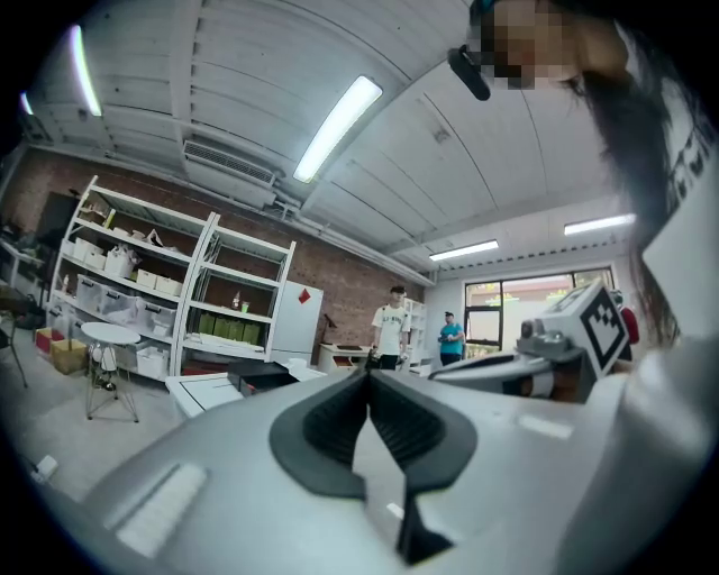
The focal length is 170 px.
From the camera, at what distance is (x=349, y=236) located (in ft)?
11.437

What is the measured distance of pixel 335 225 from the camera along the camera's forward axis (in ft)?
10.303

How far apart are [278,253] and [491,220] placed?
3040 millimetres

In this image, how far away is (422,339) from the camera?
4592mm

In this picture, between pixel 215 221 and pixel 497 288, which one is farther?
pixel 497 288

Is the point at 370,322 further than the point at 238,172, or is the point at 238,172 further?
the point at 370,322

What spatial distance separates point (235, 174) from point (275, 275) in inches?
60.93

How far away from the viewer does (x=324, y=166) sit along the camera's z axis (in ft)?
6.041

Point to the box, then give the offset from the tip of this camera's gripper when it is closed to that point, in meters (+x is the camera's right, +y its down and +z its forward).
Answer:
[264, 377], offset (-0.443, 0.344, 0.519)

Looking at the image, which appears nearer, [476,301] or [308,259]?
[308,259]

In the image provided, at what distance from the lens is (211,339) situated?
145.6 cm

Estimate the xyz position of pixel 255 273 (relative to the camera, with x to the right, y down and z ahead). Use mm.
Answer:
(-1617, -210, 2276)

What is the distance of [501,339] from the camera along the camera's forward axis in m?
3.394

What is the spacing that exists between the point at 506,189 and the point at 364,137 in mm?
1844

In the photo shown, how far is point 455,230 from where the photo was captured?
250.6 centimetres

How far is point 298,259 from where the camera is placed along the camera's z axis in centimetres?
273.2

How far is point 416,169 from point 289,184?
179.3 cm

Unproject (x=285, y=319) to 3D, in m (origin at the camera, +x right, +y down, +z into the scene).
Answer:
(-0.957, 0.394, 1.953)
